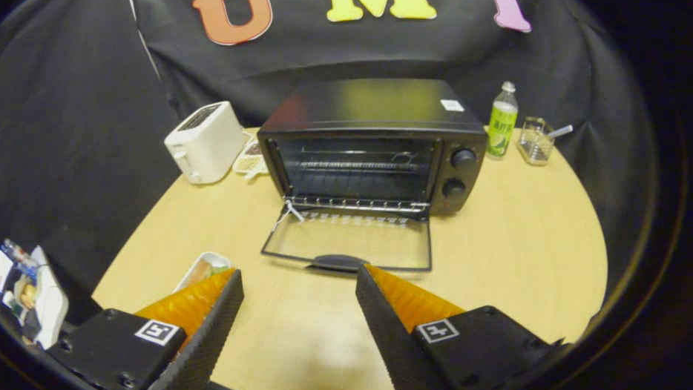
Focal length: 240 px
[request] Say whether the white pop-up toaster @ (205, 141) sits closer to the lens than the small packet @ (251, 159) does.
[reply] yes
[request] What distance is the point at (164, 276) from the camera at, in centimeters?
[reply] 33.6 centimeters
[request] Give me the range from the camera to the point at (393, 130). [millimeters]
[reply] 309 millimeters
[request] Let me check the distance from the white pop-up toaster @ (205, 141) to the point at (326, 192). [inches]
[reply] 12.5 inches
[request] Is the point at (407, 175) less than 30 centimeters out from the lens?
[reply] no
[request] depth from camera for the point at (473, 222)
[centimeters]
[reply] 40.2 centimeters
